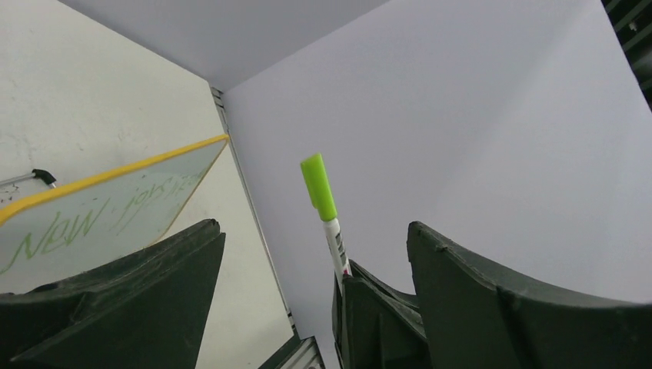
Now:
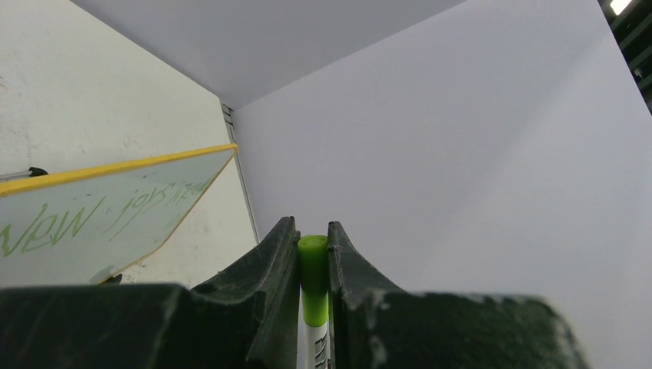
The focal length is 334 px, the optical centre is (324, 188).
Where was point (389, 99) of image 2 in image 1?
[377, 73]
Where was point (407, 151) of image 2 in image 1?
[397, 124]
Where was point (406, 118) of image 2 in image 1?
[394, 92]
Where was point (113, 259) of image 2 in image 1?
[121, 250]
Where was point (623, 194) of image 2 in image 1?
[605, 157]
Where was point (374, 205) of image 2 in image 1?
[366, 180]
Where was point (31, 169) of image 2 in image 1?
[34, 171]
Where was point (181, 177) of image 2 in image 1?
[178, 172]
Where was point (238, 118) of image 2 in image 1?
[228, 100]
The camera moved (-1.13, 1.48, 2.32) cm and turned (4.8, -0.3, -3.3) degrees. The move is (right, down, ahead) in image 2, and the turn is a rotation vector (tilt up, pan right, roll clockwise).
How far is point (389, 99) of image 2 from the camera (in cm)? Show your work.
In image 1: (377, 73)
Lens distortion: small
Without the rotation = (377, 73) rotated by (-4.8, 0.3, 3.3) degrees = (383, 107)
Shift in y = 107 − 99 = 8 px, too small to triangulate
Depth ≈ 86.0 cm
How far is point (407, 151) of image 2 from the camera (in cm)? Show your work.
In image 1: (397, 124)
Lens distortion: small
Without the rotation = (397, 124) rotated by (-4.8, 0.3, 3.3) degrees = (401, 157)
Shift in x = 401 − 407 = -6 px, too small to triangulate
Depth ≈ 82.5 cm
